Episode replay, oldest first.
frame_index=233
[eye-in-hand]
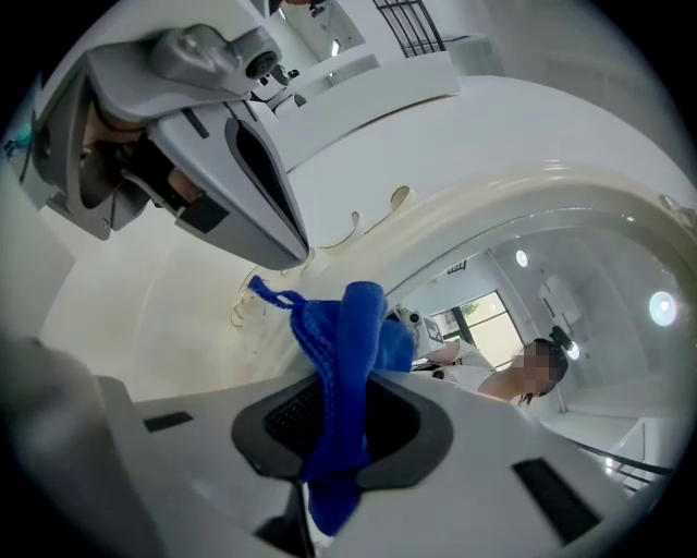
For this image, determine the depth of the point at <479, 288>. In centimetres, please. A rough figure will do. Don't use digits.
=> Five hundred three centimetres.
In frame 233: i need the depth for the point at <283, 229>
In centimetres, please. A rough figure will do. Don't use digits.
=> Eight centimetres.
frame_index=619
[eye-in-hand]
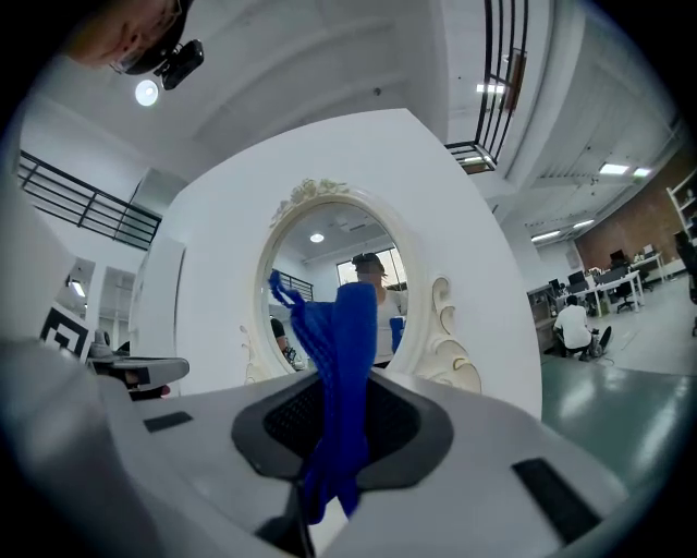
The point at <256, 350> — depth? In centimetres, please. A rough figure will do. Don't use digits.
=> Forty-three centimetres.
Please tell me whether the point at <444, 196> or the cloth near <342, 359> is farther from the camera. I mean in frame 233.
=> The point at <444, 196>.
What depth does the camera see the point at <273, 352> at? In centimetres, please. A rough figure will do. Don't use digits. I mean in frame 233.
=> Fifteen centimetres.
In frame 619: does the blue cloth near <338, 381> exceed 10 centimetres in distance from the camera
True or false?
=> False.
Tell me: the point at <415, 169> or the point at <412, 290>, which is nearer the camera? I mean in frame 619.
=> The point at <412, 290>.
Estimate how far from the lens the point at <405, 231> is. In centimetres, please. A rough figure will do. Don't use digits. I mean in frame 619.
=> Thirty-six centimetres.
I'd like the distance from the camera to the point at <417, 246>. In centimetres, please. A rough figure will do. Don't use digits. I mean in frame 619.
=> Thirty-five centimetres.
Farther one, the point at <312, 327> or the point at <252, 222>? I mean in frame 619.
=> The point at <252, 222>.
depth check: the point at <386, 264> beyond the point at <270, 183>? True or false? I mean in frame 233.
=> True.
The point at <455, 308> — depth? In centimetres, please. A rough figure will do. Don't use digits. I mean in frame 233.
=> Five hundred fifty centimetres.
